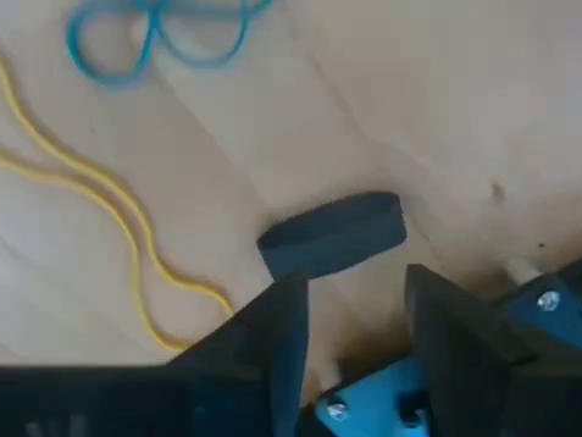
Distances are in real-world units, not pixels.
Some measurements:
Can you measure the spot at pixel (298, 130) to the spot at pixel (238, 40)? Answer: Roughly 3.5 cm.
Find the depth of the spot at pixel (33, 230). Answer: Roughly 15.6 cm.
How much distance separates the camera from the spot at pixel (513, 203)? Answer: Roughly 16.2 cm.
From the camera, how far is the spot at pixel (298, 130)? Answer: Roughly 14.3 cm.
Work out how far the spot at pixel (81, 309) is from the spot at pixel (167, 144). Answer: Roughly 8.6 cm.
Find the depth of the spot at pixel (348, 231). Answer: Roughly 15.5 cm.
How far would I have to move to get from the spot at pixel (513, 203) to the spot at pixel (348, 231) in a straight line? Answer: Roughly 7.2 cm.
